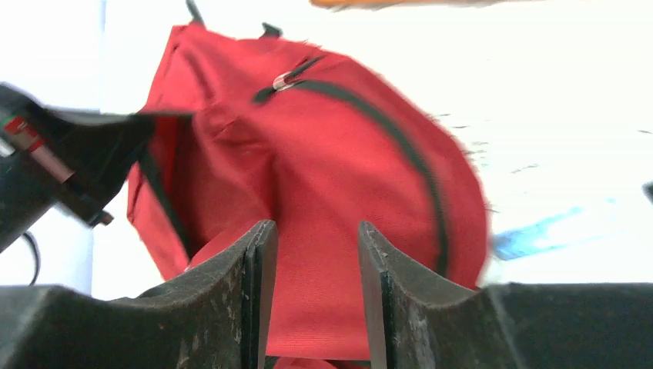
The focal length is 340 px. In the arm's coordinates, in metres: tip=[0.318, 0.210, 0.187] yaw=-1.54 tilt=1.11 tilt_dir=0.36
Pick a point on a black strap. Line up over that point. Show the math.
Black strap: pixel (145, 161)
Going straight down, the gripper lands at: (399, 230)
Offset right in the picture: about -0.206 m
Offset up in the picture: about 0.061 m
Picture right, in the arm's axes = (cos(yaw), sin(yaw)) = (cos(-1.54), sin(-1.54)) = (0.031, -1.000)
Picture up, in the arm's axes = (-sin(yaw), cos(yaw)) = (1.000, 0.031)
Move = offset right * picture right + offset up * picture up = -0.206 * (0.031, -1.000) + 0.061 * (1.000, 0.031) = (0.055, 0.208) m
Target = tip + move = (0.318, 0.210) + (0.055, 0.208) = (0.373, 0.418) m
Length of the move = sqrt(0.055^2 + 0.208^2) = 0.215 m
Lined up to begin with (within 0.02 m)? 0.215 >= 0.02, so no
